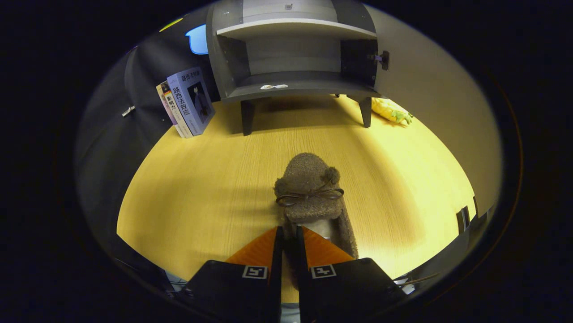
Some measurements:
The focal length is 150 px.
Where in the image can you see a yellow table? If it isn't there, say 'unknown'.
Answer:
(188, 197)
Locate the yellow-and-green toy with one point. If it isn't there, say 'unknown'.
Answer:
(391, 111)
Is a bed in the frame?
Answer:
nope
